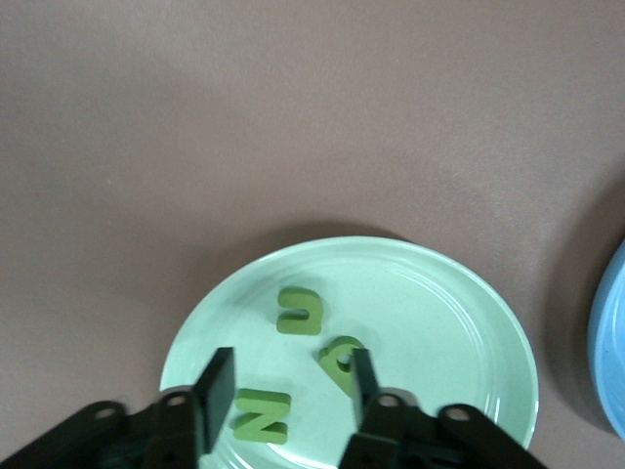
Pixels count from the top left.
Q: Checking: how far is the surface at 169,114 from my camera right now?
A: It's about 185 millimeters away.
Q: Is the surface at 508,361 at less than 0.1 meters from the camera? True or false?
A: False
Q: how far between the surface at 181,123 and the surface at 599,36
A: Close to 206 millimeters.
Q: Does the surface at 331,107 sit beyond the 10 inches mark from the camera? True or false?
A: False
